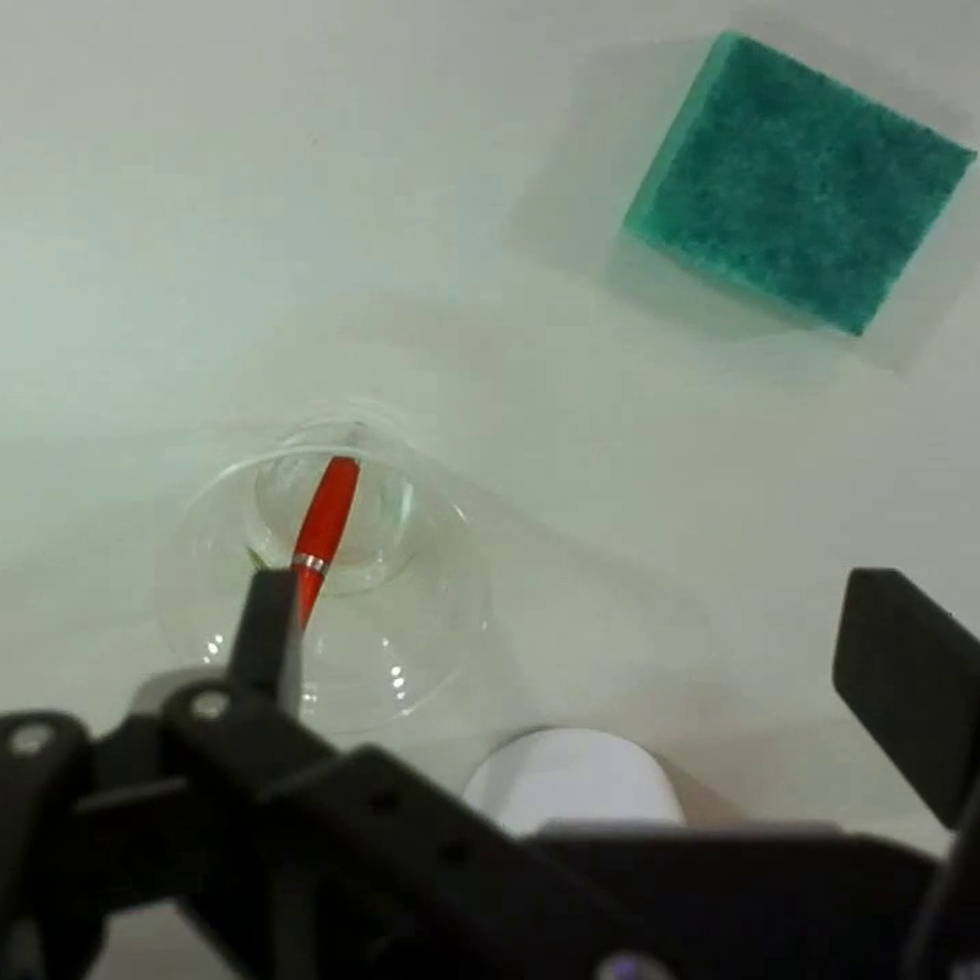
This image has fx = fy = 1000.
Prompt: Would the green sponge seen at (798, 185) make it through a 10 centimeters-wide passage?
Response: yes

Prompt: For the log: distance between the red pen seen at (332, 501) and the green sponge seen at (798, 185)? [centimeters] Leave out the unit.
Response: 17.5

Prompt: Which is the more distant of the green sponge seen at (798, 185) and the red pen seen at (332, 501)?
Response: red pen

